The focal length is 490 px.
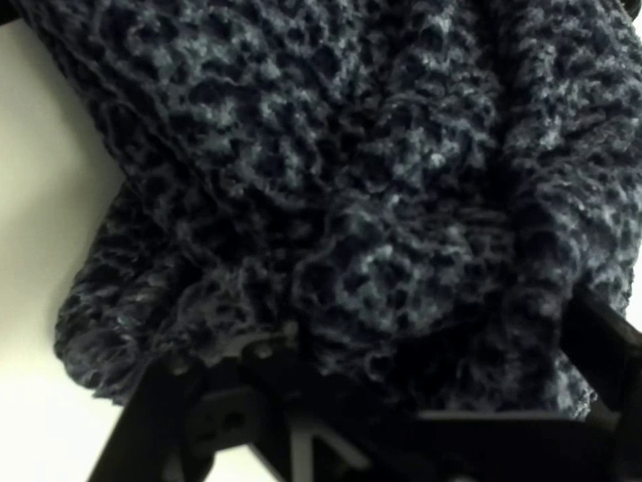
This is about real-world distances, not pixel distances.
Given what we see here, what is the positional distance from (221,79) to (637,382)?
143 mm

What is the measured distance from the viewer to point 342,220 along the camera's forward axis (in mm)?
138

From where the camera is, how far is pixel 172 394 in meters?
0.10

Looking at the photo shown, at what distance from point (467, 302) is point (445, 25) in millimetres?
106

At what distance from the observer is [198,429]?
0.299 ft

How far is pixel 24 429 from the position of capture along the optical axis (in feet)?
0.71

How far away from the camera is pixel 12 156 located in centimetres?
22.2

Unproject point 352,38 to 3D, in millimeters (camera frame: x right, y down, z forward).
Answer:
(12, -77, 186)

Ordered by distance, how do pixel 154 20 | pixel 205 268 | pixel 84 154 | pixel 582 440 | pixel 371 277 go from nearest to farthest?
pixel 582 440, pixel 371 277, pixel 154 20, pixel 205 268, pixel 84 154

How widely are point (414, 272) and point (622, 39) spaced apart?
132 mm

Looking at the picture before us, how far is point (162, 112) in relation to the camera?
0.16 metres

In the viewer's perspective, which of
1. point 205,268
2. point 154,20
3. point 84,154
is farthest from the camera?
point 84,154

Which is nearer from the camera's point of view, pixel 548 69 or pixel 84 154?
pixel 548 69

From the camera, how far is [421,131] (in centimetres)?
16.5

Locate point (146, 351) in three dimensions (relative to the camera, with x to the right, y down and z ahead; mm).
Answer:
(-72, 46, 205)

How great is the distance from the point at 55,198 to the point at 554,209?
209 mm

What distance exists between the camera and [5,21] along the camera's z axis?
223 mm

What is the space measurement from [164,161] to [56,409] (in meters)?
0.12

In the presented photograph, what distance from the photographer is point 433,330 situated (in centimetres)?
14.5

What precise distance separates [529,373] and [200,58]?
0.456 ft

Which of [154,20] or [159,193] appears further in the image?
[159,193]

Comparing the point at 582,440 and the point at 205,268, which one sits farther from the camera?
the point at 205,268

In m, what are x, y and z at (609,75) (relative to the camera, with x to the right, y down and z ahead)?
(0.106, -0.061, 0.176)
